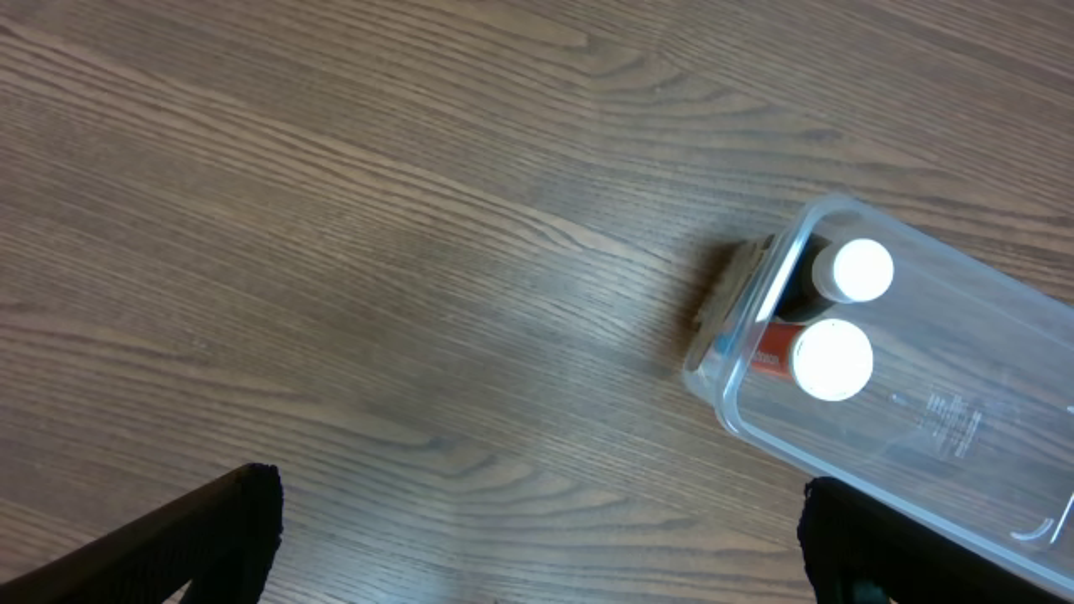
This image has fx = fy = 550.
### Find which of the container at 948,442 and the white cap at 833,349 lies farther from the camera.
The container

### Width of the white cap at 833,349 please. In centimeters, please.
3 centimeters

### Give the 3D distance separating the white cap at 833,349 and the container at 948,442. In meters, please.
0.22 meters

